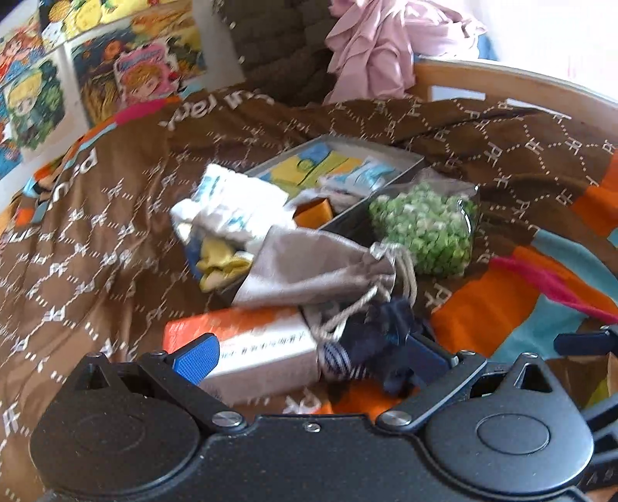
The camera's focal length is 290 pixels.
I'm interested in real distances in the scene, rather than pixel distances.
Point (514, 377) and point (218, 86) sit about 1.319 metres from each other.
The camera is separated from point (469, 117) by 0.393 metres.
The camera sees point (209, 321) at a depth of 0.253 metres.
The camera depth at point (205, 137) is 0.590 metres.
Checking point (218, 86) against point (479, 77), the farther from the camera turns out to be point (218, 86).
